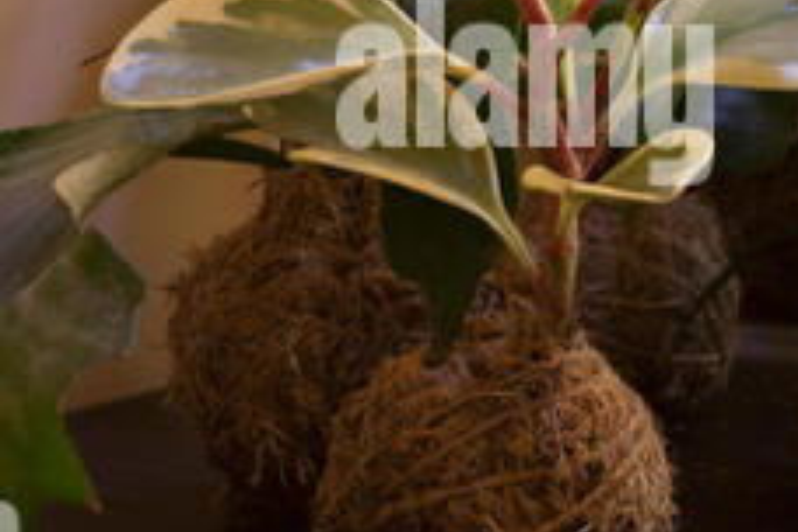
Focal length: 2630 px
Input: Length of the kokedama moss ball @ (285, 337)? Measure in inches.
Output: 4.5
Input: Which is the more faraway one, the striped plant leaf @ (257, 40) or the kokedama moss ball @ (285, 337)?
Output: kokedama moss ball
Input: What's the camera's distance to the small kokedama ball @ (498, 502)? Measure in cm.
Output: 73.8
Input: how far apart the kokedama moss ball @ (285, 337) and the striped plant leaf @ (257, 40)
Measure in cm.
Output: 17.9
